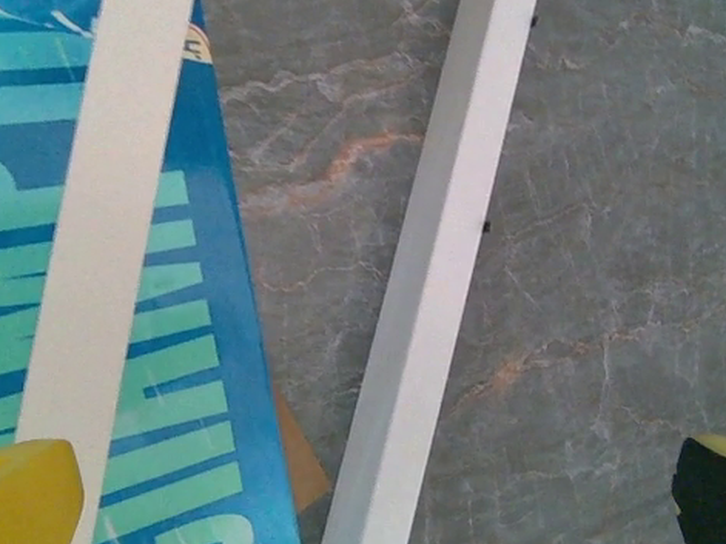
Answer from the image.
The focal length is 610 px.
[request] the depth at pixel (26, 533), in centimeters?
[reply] Somewhere near 8.5cm.
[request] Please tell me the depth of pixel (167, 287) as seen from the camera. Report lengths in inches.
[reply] Roughly 7.4in.
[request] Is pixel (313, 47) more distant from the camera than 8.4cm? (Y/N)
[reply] Y
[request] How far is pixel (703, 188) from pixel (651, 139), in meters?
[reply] Close to 0.048m.
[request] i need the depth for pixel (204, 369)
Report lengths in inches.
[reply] That's 7.7in.
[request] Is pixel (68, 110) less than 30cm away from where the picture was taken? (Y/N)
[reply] Y
